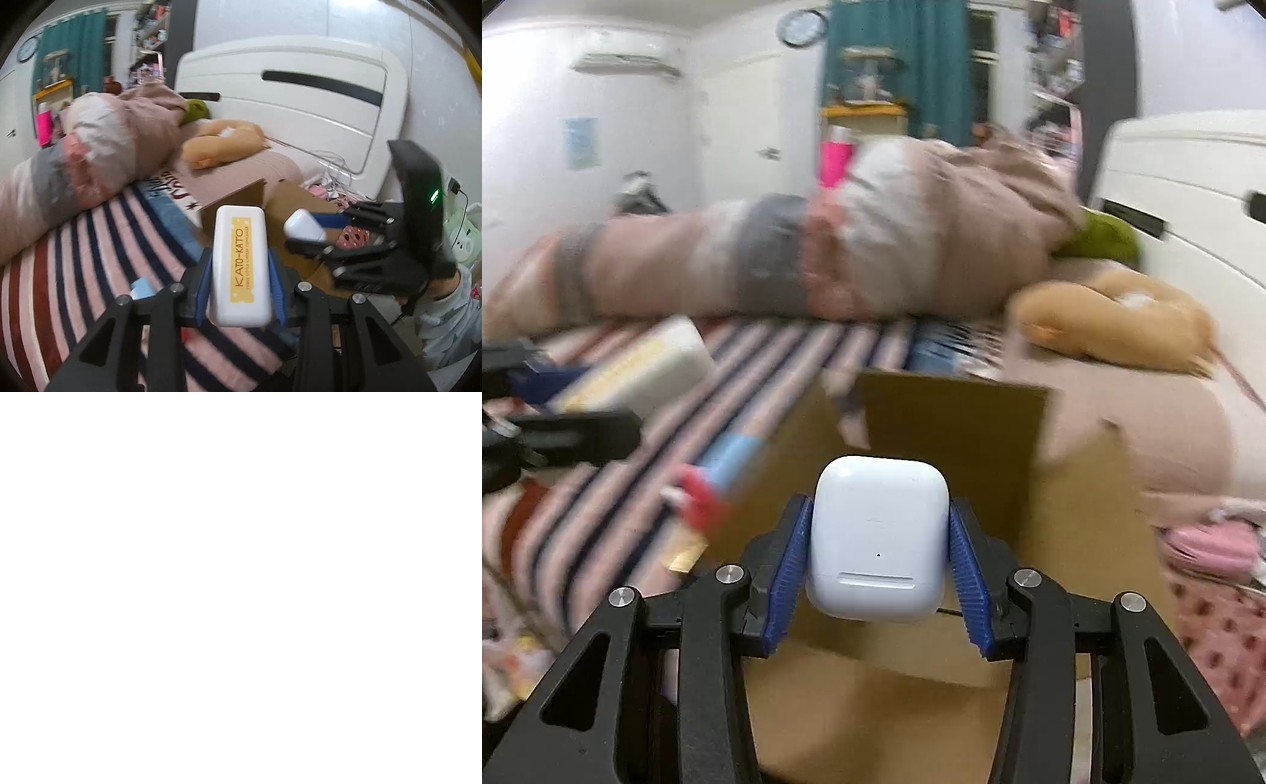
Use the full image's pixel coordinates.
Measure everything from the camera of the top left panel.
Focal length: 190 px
the white KATO-KATO case located at column 240, row 265 distance to camera:
111 mm
estimated 3D distance, the box located at column 241, row 196 to the white headboard located at column 301, row 99:
566 mm
camera depth of the tan plush toy located at column 223, row 142:
562 mm
camera-to-box located at column 241, row 196 distance:
298 mm
